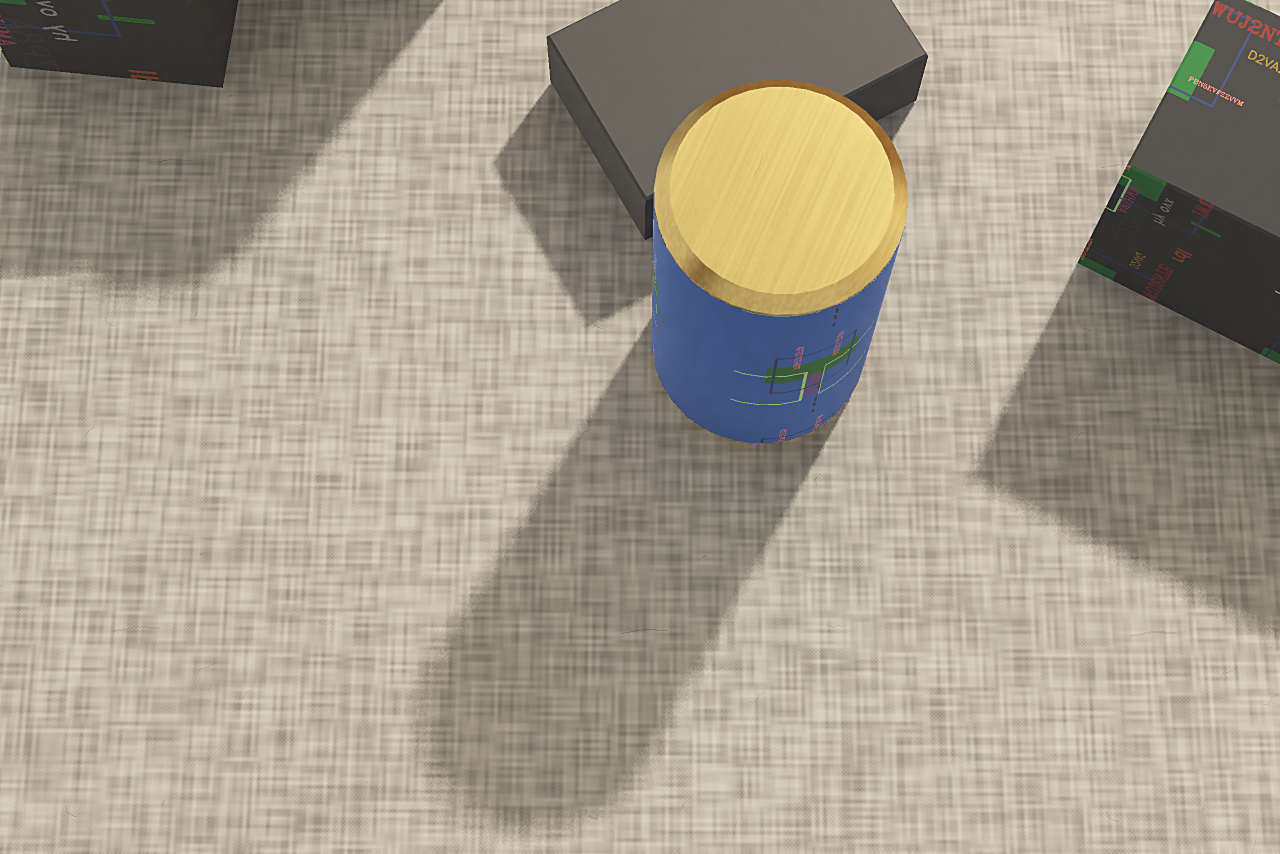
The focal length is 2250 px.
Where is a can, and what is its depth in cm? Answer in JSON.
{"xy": [771, 257], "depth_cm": 57.4}
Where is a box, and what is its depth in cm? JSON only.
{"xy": [709, 52], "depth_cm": 69.0}
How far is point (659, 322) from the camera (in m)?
0.64
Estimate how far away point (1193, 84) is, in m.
0.64
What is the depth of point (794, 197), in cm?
57.9
